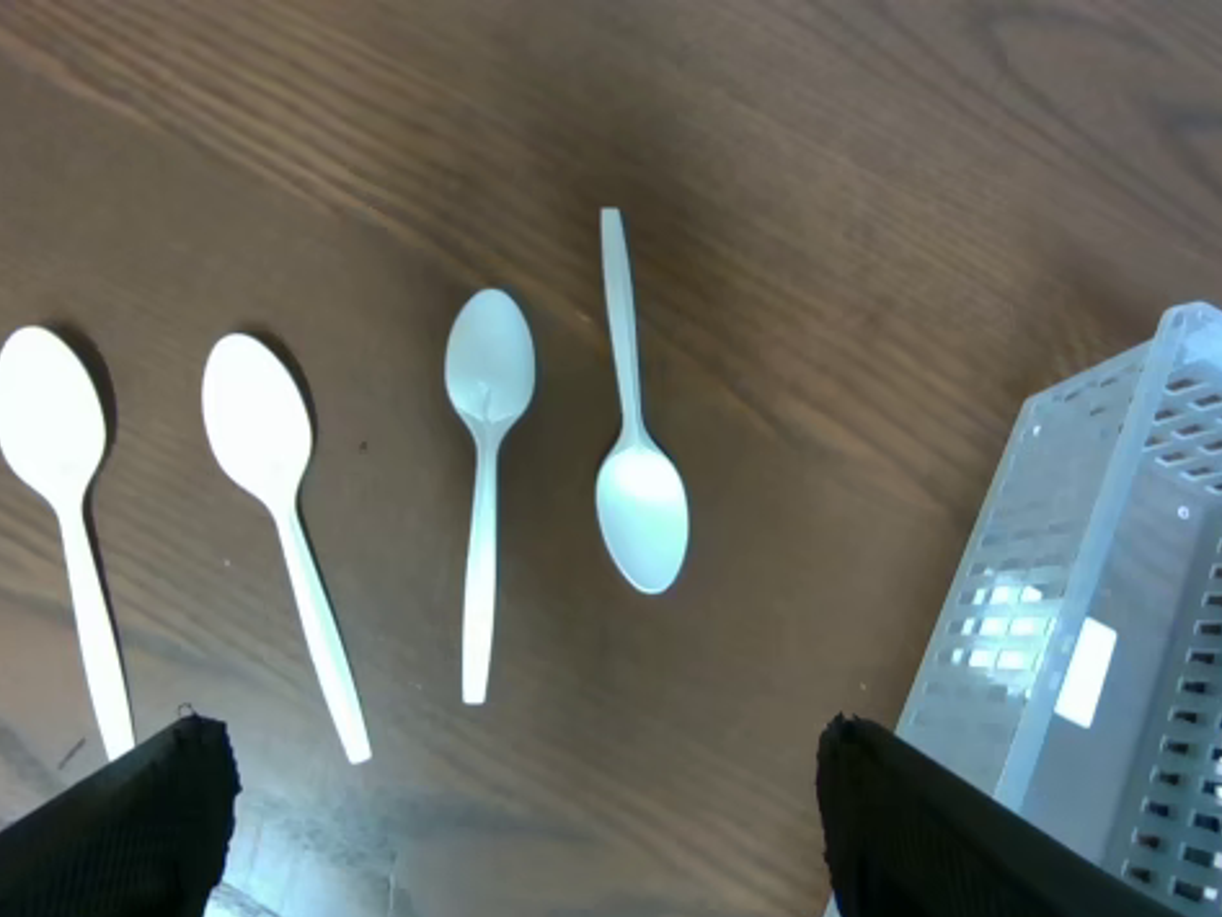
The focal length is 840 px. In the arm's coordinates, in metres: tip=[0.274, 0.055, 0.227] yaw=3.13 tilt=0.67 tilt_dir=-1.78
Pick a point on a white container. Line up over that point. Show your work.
White container: pixel (1122, 698)
Where the gripper would land: (420, 672)
Error right in the picture ≈ 0.304 m
Error up in the picture ≈ -0.011 m
Picture right, in the arm's axes = (cos(yaw), sin(yaw)) = (cos(3.13), sin(3.13)) = (-1.000, 0.012)
Picture up, in the arm's axes = (-sin(yaw), cos(yaw)) = (-0.012, -1.000)
Move = error right × picture right + error up × picture up = 0.304 × (-1.000, 0.012) + (-0.011) × (-0.012, -1.000) = (-0.304, 0.015) m
New position = tip + move = (0.274, 0.055) + (-0.304, 0.015) = (-0.030, 0.070) m
Distance to move = √((-0.304)² + 0.015²) = 0.304 m
Lined up before the move (within 0.02 m)? 0.304 ≥ 0.02, so no
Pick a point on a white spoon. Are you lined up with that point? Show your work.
White spoon: pixel (492, 344)
Where the gripper would land: (420, 672)
Error right in the picture ≈ 0.025 m
Error up in the picture ≈ 0.132 m
Picture right, in the arm's axes = (cos(yaw), sin(yaw)) = (cos(3.13), sin(3.13)) = (-1.000, 0.012)
Picture up, in the arm's axes = (-sin(yaw), cos(yaw)) = (-0.012, -1.000)
Move = error right × picture right + error up × picture up = 0.025 × (-1.000, 0.012) + 0.132 × (-0.012, -1.000) = (-0.027, -0.132) m
New position = tip + move = (0.274, 0.055) + (-0.027, -0.132) = (0.247, -0.077) m
Distance to move = √((-0.027)² + (-0.132)²) = 0.135 m
Lined up (within 0.02 m)? 0.135 ≥ 0.02, so no
